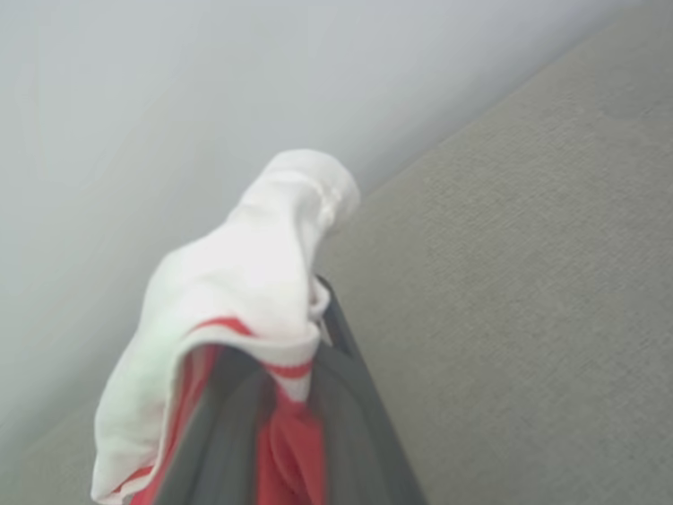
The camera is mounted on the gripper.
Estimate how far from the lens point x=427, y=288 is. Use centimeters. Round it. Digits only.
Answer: 32
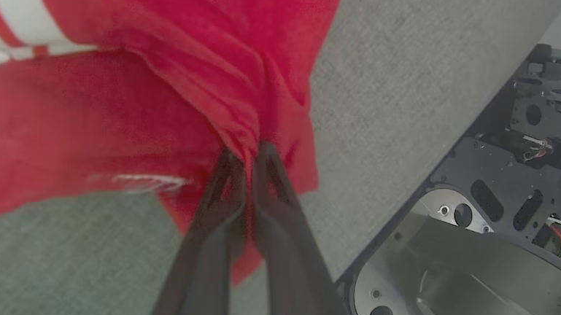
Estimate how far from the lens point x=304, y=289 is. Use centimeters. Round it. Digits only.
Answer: 7
